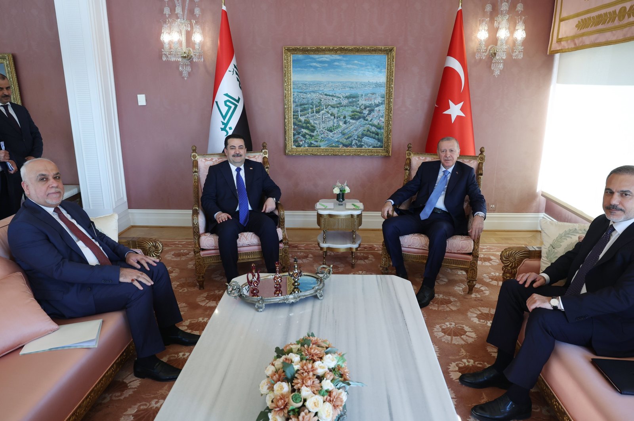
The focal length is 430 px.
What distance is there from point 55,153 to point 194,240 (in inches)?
101

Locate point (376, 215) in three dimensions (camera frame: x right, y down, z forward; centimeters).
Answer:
(68, 6, 489)

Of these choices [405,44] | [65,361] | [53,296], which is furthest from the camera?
[405,44]

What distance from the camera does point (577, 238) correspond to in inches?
95.3

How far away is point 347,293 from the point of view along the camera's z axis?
8.00 ft

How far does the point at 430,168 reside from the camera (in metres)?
3.67

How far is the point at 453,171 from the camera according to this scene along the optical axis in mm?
3570

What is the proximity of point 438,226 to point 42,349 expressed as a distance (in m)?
2.64

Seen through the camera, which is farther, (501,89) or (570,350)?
(501,89)

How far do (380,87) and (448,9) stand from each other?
1006 millimetres

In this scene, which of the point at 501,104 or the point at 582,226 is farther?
the point at 501,104

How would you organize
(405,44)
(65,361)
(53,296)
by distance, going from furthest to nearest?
(405,44) → (53,296) → (65,361)

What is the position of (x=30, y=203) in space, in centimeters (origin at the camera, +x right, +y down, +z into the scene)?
(-150, -4, 223)

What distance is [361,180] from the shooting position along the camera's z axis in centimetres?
479

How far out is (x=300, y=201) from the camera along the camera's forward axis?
192 inches

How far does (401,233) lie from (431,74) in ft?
6.38

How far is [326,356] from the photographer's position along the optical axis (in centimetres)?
137

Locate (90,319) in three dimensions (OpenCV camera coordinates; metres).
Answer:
(-1.18, 0.57, 2.22)

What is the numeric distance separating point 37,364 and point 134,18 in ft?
12.5

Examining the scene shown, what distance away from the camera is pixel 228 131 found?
14.2 ft

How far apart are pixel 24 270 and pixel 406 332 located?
1.97m

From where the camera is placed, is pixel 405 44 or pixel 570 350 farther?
pixel 405 44

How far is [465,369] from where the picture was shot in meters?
2.46
